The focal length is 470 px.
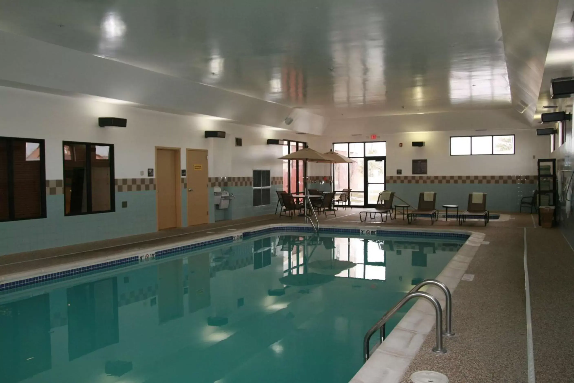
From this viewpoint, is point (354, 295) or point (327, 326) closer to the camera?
point (327, 326)

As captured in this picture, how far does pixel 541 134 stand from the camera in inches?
495

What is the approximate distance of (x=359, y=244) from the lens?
9.77 metres

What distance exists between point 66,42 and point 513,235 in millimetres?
8344

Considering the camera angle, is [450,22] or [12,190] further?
[12,190]

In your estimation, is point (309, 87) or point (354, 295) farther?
point (309, 87)

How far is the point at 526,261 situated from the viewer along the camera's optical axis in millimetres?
6426

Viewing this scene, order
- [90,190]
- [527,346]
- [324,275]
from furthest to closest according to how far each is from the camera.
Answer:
[90,190], [324,275], [527,346]

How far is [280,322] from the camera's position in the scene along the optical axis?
4887 millimetres

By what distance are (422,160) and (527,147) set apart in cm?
308

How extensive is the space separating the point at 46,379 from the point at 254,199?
981 cm

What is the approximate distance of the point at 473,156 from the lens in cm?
1455

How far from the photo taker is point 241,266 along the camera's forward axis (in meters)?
7.78

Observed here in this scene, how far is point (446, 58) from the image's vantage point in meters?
7.36

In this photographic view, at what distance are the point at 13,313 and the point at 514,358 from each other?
5067mm

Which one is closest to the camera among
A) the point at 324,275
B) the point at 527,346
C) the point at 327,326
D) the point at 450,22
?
the point at 527,346

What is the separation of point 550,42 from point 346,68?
12.7 ft

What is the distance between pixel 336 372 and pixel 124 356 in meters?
1.86

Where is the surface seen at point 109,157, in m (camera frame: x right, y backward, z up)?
(-3.36, -8.84, 0.65)

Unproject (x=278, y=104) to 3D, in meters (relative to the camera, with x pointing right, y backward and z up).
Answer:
(-0.21, -12.13, 2.28)

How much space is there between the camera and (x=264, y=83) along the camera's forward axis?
364 inches

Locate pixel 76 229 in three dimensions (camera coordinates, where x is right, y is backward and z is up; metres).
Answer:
(-3.70, -8.20, -0.67)

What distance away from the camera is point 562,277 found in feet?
17.8
